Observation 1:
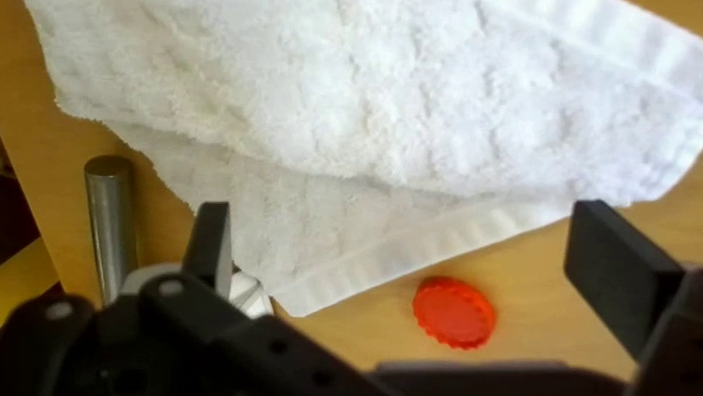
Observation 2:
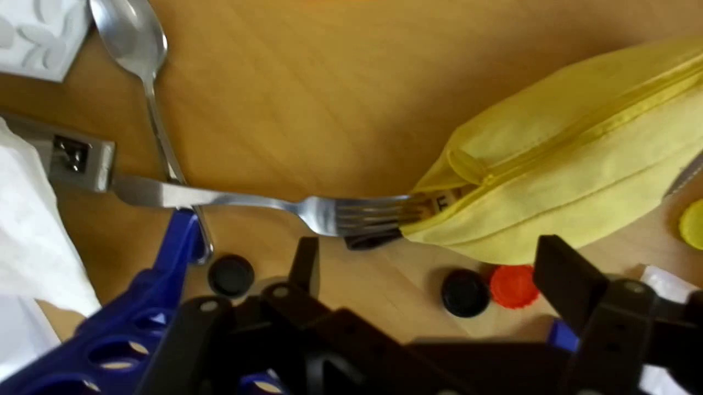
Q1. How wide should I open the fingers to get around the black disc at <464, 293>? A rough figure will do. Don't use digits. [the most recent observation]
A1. Three centimetres.

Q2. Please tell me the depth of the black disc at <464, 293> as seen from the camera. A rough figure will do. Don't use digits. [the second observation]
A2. Twenty-six centimetres.

